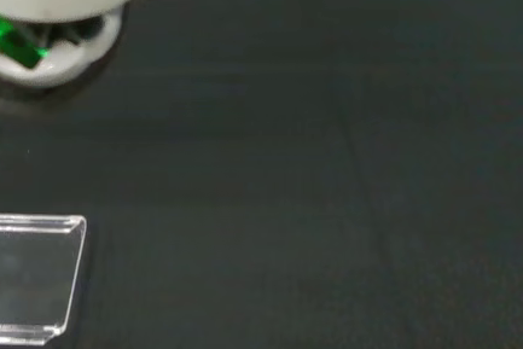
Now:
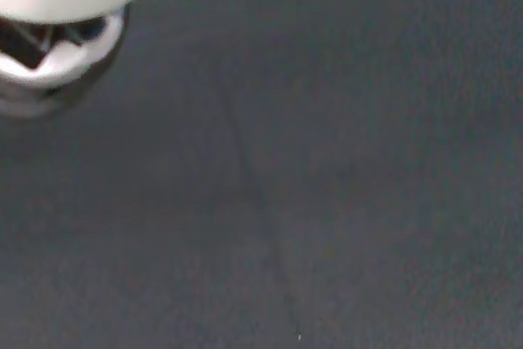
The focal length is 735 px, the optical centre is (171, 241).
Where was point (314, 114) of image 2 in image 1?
[420, 149]
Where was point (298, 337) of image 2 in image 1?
[406, 295]
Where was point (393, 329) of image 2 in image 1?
[472, 301]
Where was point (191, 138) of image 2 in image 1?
[324, 147]
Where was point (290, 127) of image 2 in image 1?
[401, 154]
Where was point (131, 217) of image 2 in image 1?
[280, 195]
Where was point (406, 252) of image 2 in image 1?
[484, 256]
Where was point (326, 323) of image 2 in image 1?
[426, 289]
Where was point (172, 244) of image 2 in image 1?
[313, 219]
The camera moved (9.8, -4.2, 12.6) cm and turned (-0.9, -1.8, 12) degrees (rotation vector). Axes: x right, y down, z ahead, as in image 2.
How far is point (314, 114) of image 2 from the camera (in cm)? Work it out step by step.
Match in image 1: (420, 149)
Lens distortion: small
With the camera's turn undone = (420, 149) rotated by (0.9, 1.8, -12) degrees = (420, 83)
Parallax in x = 420 − 314 = 106 px
Pixels from centre = 420 − 171 = 249 px
Depth = (focal length × move right − pixels from centre × move ahead) / parallax = (735 × 9.8 − 249 × 12.6) / 106 = (7203 − 3137.4) / 106 = 4065.6 / 106 = 38.4 cm
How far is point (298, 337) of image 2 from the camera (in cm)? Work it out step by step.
Match in image 1: (406, 295)
Lens distortion: small
With the camera's turn undone = (406, 295) rotated by (0.9, 1.8, -12) degrees = (436, 231)
Parallax in x = 436 − 298 = 138 px
Pixels from centre = 436 − 171 = 265 px
Depth = (focal length × move right − pixels from centre × move ahead) / parallax = (735 × 9.8 − 265 × 12.6) / 138 = (7203 − 3339) / 138 = 3864 / 138 = 28.0 cm
